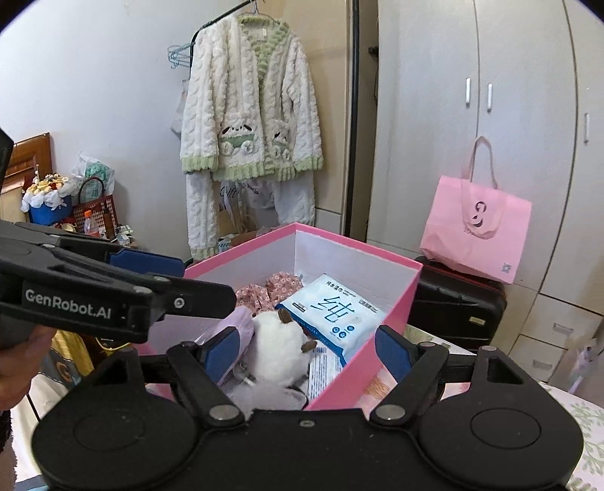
Depth reading at pixel (435, 71)?
a) 146cm b) 67cm
b) 67cm
Pixel (469, 300) is how far from the camera?
a) 70cm b) 99cm
a) 70cm
Camera-to-pixel (182, 142) range?
a) 155cm b) 309cm c) 78cm
c) 78cm
How far does pixel (545, 245) lie from the point of view of this shot?
a) 103cm b) 67cm c) 44cm d) 158cm
b) 67cm
